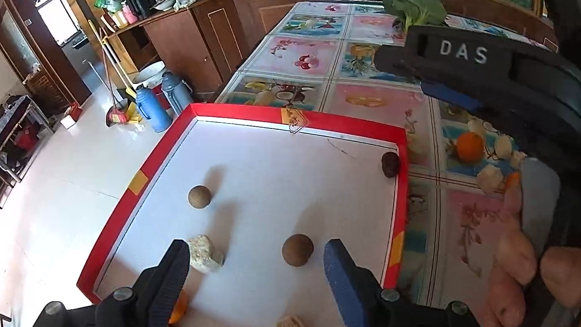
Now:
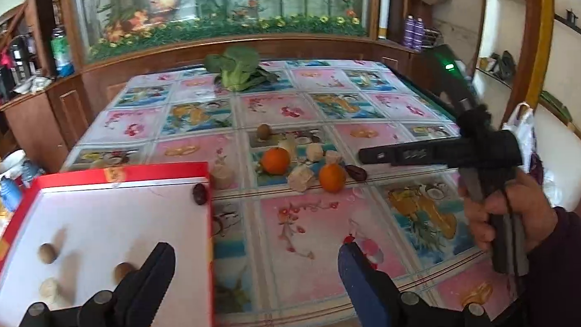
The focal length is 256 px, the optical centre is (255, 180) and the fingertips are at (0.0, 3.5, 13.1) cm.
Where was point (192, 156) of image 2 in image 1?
[379, 111]
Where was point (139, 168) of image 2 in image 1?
[323, 115]
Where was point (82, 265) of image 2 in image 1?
[240, 220]
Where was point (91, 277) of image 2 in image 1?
[252, 239]
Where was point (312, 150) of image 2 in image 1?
[503, 145]
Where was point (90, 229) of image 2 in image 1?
[253, 176]
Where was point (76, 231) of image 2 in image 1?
[234, 175]
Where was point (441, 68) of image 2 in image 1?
out of view
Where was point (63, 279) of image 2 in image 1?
[215, 233]
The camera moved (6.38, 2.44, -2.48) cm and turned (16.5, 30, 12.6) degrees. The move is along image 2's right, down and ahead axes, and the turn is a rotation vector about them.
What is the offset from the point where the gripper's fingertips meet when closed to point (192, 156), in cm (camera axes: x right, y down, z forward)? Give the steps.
Same point in image 1: (379, 111)
Lens distortion: too large to triangulate
Depth ≈ 34.3 cm
Right of the camera ≈ -8.7 cm
Down from the camera ≈ -3.3 cm
From the fingertips = (right, down, depth) - fingertips = (-8.7, -3.3, 34.3) - (0.0, 3.5, 13.1) = (-8.7, -6.8, 21.2) cm
Would the fingertips close on that exact spot? no
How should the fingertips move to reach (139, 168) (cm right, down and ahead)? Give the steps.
Same point in image 1: (323, 115)
Lens distortion: too large to triangulate
Depth ≈ 27.7 cm
Right of the camera ≈ -13.5 cm
Down from the camera ≈ -1.4 cm
From the fingertips = (right, down, depth) - fingertips = (-13.5, -1.4, 27.7) - (0.0, 3.5, 13.1) = (-13.5, -4.9, 14.6) cm
Would the fingertips close on that exact spot? no
